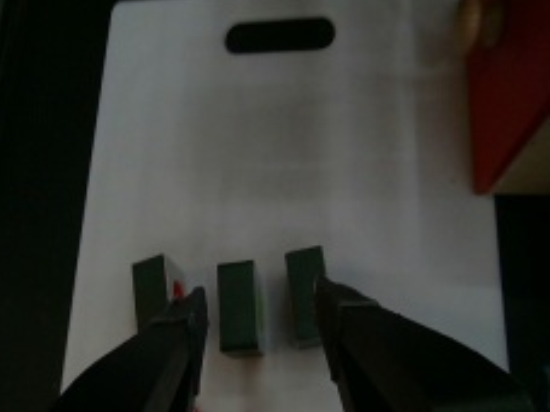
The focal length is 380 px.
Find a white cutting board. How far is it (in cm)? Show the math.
Location: (206, 155)
Edges: (82, 231), (498, 283)
Apparent span = sqrt((498 - 82)**2 + (283 - 231)**2) = 419 px
Real span ~ 25.4 cm
Distance from the camera = focal length * real span / apparent span = 380 * 25.4 / 419 = 23.0 cm
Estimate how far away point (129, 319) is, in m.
0.231
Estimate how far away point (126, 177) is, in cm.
25.0
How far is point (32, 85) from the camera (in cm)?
27.3
